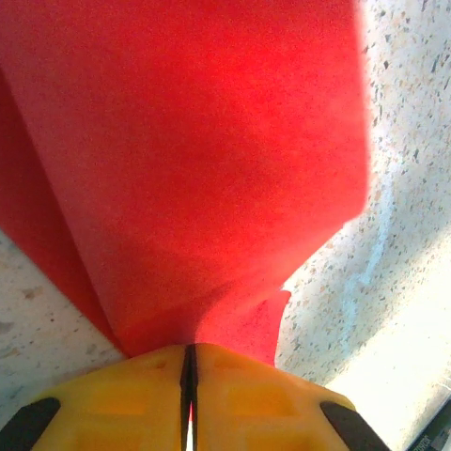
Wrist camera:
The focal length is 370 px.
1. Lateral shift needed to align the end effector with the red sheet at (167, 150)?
left: 0.4 cm
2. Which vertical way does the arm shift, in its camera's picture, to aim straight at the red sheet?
up
